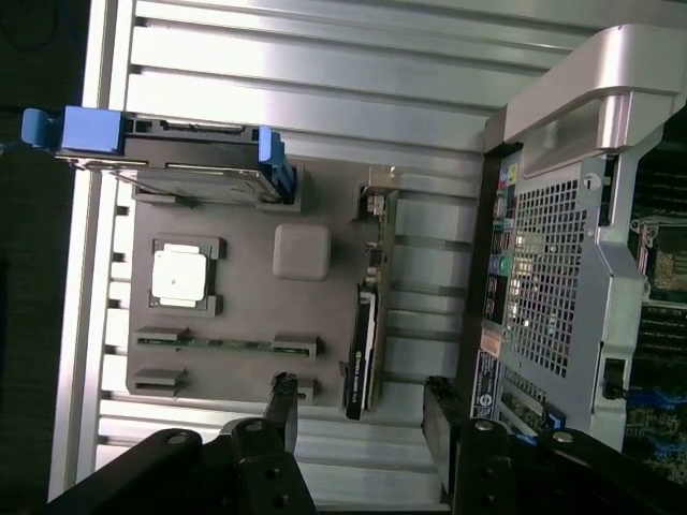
> From the gpu at (365, 349), how far is point (549, 329)?
~11.4 centimetres.
> I'd like the distance from the camera to point (516, 359).
~28.7 centimetres.
> Where along the depth axis is the gpu at (365, 349), counting from the camera?
~28.5 centimetres.
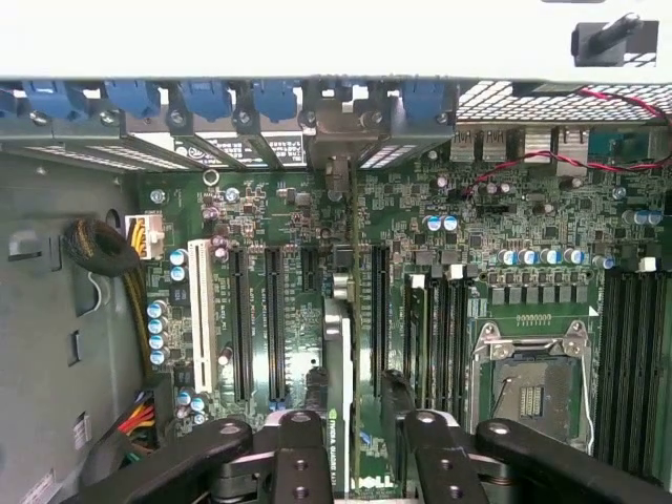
> From point (203, 22), how far is the motherboard at (503, 209)?
~19.4 centimetres.
> I'd like the distance from the camera to point (203, 22).
~8.3 centimetres.
> Where along the depth axis is point (613, 126), counting from the camera?
~21.2 centimetres.
